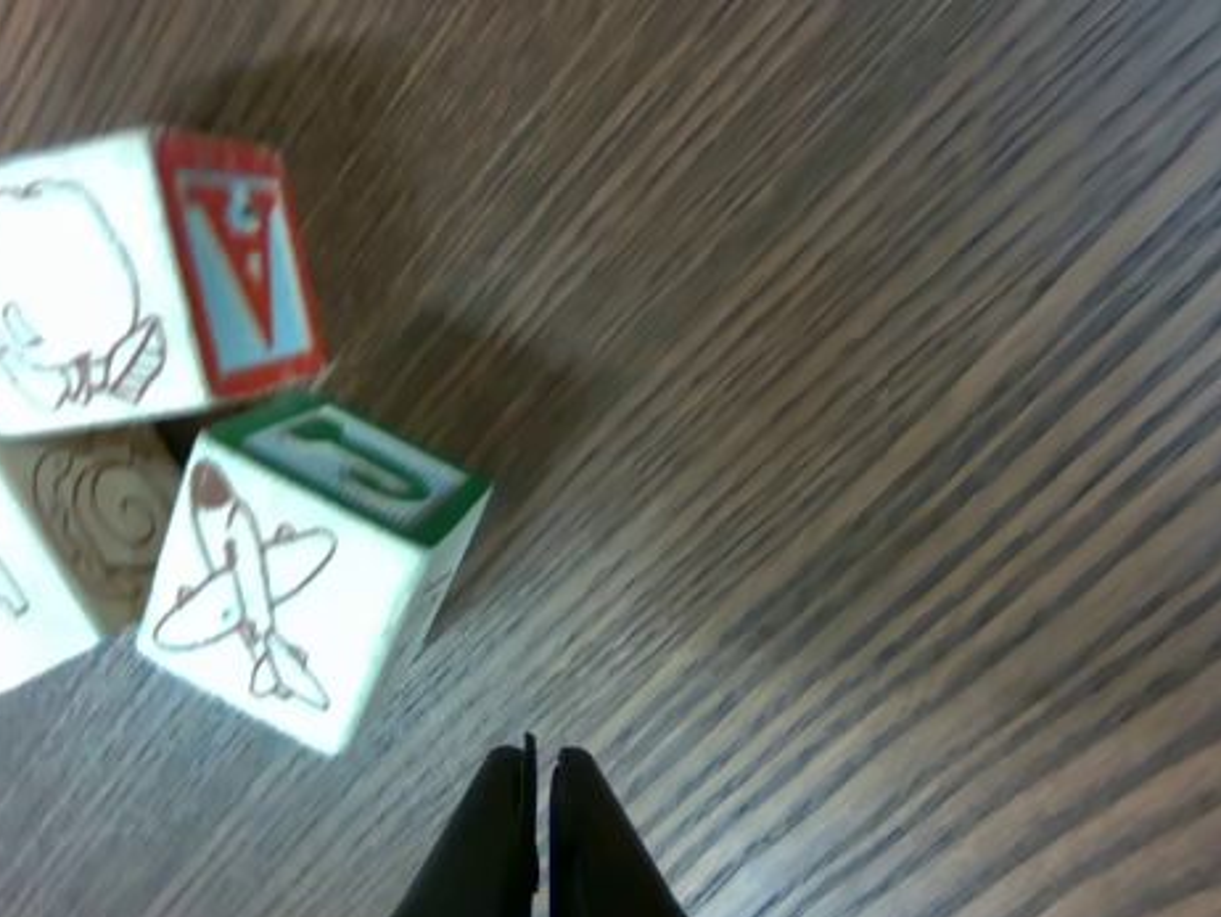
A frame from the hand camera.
Suppose the image is mirrored top-to-bottom; is the red-faced cube at (130, 278) then positioned lower in it than the green-topped airplane cube at (310, 569)? yes
Does dragging the green-topped airplane cube at (310, 569) leftward take it away from the middle of the image? yes
